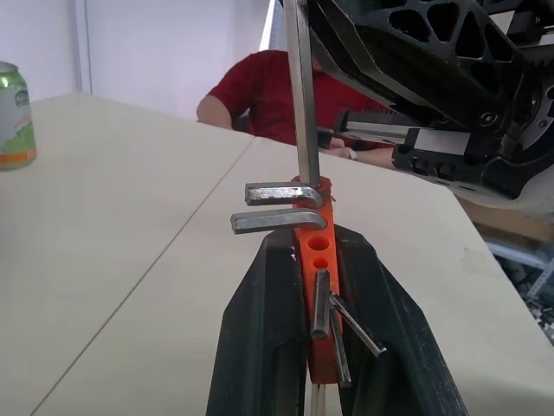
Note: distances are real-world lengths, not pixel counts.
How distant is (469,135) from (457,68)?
0.086 feet

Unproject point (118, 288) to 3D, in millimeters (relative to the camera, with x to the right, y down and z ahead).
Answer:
(-128, 63, 275)

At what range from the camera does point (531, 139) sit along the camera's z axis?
0.10m

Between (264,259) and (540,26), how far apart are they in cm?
10.8

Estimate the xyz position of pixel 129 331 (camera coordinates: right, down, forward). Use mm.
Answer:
(-106, 87, 244)

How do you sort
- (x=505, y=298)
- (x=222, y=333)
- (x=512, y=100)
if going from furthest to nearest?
1. (x=505, y=298)
2. (x=512, y=100)
3. (x=222, y=333)

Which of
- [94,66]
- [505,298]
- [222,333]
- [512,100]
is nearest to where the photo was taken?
[222,333]

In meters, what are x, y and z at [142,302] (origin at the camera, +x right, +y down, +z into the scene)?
(-0.106, 0.072, 0.268)

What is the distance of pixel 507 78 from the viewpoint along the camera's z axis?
0.09 m

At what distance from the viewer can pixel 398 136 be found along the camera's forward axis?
0.12 metres

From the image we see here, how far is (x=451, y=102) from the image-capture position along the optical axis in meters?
0.09

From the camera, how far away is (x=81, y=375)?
211 mm

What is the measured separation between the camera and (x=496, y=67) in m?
0.09

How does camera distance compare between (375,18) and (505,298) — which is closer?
(375,18)

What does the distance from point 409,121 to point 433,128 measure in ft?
0.04

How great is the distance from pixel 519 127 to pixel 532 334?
32.8cm

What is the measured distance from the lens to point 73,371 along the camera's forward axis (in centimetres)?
21.2

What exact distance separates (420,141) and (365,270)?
5.8 centimetres

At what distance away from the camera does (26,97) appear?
37.6 centimetres

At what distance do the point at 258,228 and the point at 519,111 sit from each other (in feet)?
0.26

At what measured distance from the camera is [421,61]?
76 millimetres

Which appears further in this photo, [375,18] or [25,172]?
[25,172]

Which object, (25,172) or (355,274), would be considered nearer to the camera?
(355,274)
